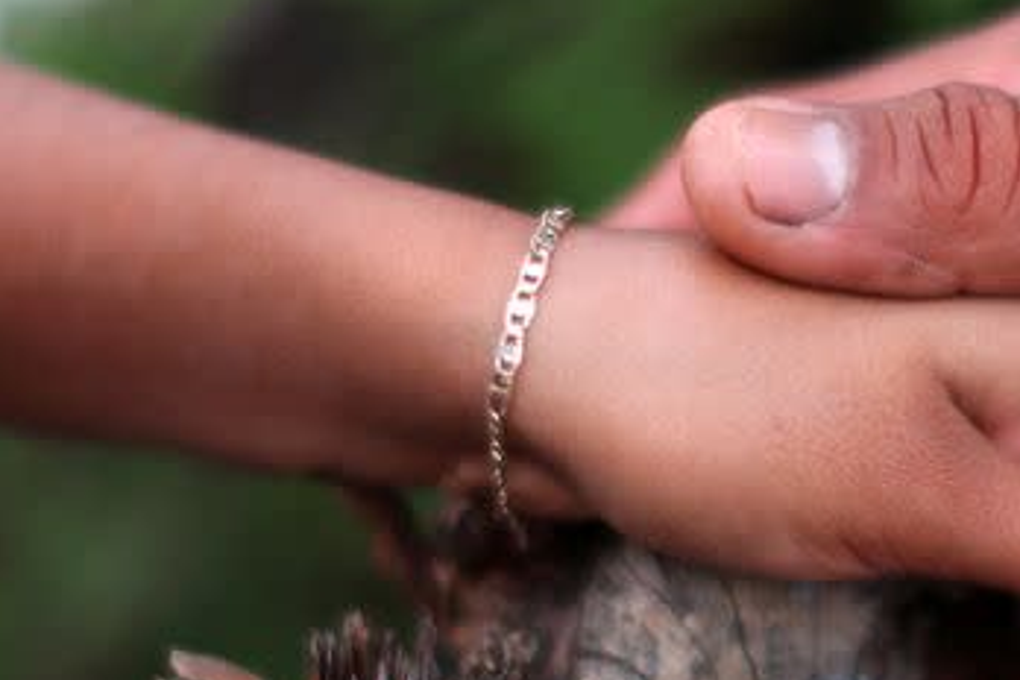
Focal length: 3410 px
the depth at the silver chain bracelet @ (x=514, y=359)? Give it in cm. Answer: ~45.3 centimetres
How broad is the silver chain bracelet @ (x=514, y=359)? Give it in cm. Answer: ~0.4 centimetres
